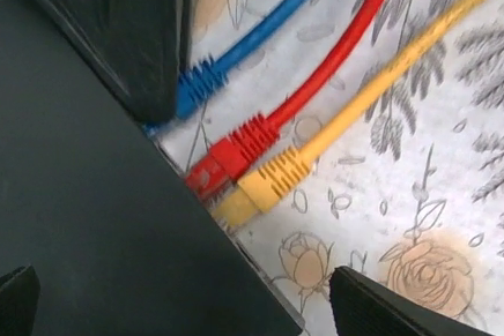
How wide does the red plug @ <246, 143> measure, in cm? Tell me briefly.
Around 1.4 centimeters across.

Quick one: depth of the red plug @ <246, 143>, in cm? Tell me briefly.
16.2 centimeters from the camera.

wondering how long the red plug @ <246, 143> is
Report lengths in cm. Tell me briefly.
Roughly 3.3 centimeters at its longest.

